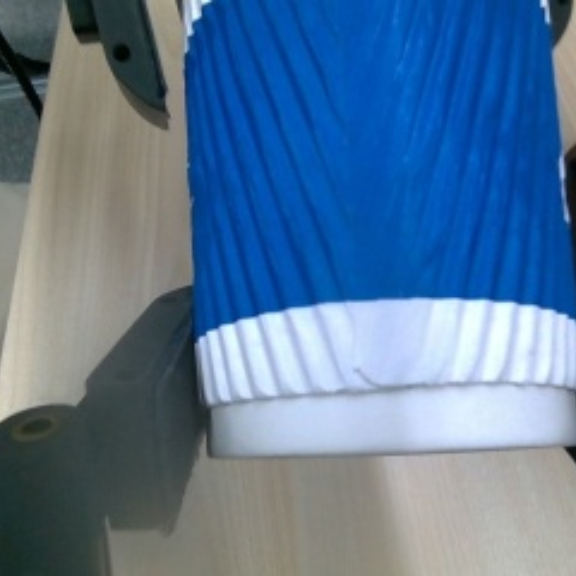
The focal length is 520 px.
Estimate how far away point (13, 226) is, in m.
0.339
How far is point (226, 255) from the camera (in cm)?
7.0
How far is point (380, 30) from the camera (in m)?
0.065
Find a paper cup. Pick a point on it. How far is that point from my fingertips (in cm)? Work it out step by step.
Where the fingertips would meet: pixel (366, 317), depth ≈ 11.2 cm
Paper cup: pixel (387, 332), depth ≈ 6.3 cm
Forward = object depth - fingertip depth = 6.3 - 11.2 = -4.9 cm
Right of the fingertips ≈ -0.1 cm
Down from the fingertips ≈ -0.1 cm
Distance = √(forward² + right² + down²) = √((-4.9)² + (-0.1)² + (-0.1)²) = 4.9 cm
